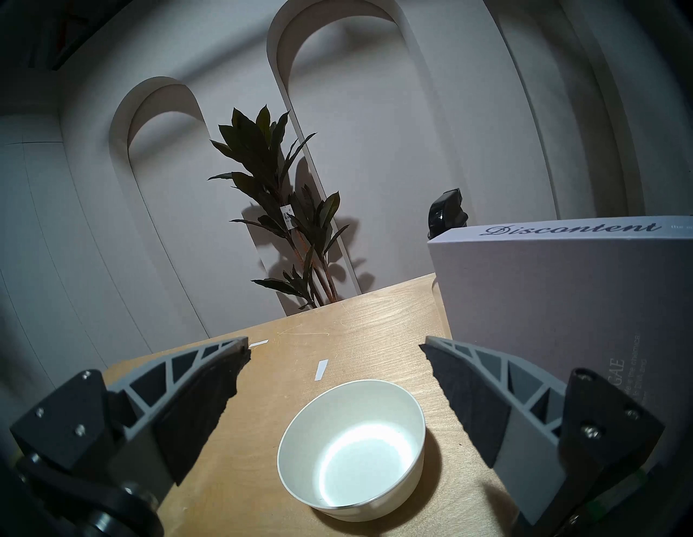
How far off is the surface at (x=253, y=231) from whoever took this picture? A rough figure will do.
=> 1.60 metres
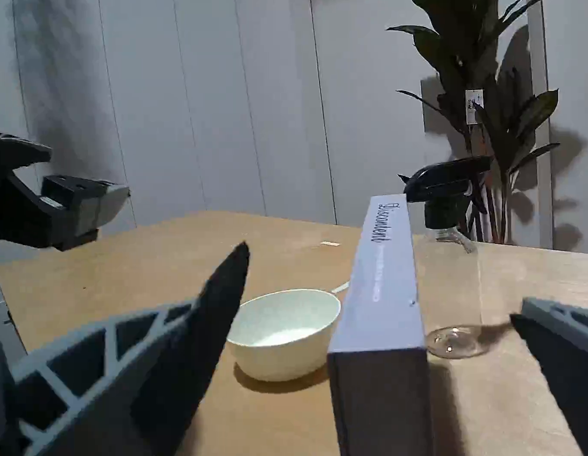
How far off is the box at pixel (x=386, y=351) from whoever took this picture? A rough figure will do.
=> 0.12 metres
